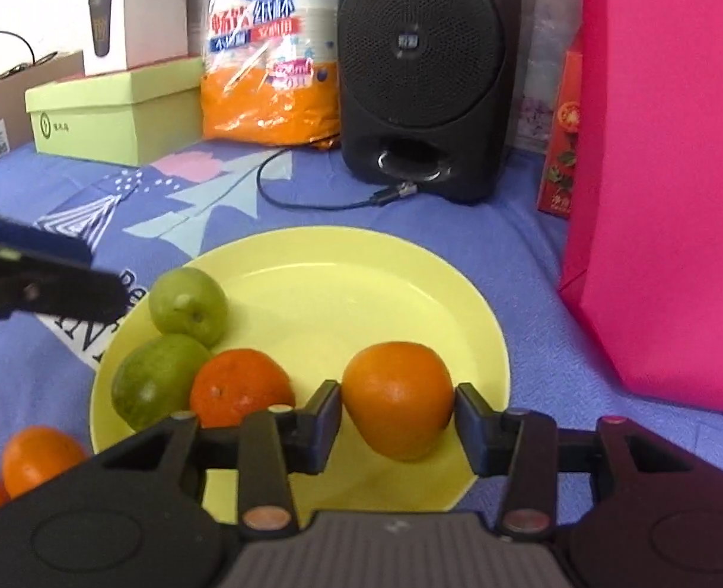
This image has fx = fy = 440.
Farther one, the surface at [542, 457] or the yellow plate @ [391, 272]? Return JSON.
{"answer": "yellow plate @ [391, 272]"}
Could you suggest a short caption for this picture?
Robot gripper holding fruit over a plate
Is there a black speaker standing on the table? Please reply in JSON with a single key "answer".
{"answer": "yes"}
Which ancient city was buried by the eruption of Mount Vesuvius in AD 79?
Pompeii was buried by that eruption, along with nearby towns such as Herculaneum.
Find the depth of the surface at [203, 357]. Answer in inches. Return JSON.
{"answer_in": 6.9}
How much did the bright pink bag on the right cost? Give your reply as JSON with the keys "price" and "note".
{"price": null, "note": "The photo can't show what the bag cost, so I can't tell."}
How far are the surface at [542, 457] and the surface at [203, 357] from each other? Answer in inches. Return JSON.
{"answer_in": 5.6}
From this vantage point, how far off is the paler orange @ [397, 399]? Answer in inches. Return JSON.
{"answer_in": 4.8}
